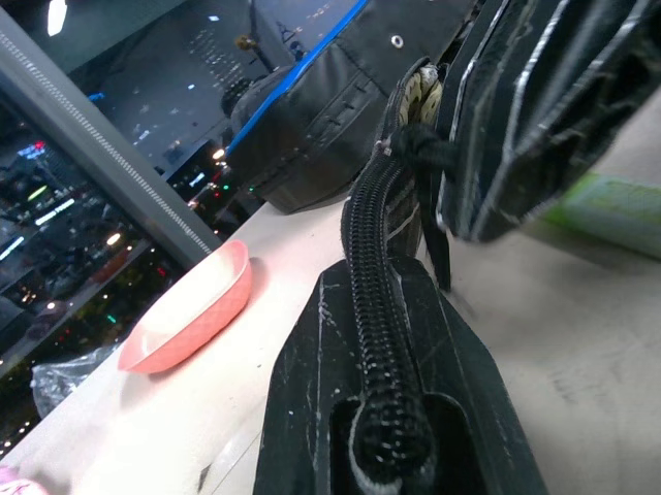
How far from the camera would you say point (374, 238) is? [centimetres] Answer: Roughly 7.5 cm from the viewpoint.
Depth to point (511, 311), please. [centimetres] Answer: Roughly 15.5 cm from the viewpoint.
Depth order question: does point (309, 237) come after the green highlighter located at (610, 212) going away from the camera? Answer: Yes.
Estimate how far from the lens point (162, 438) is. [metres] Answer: Approximately 0.261 m.
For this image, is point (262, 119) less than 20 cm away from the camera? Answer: No.
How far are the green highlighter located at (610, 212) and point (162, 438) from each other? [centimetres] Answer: Straight line: 27.7 cm.
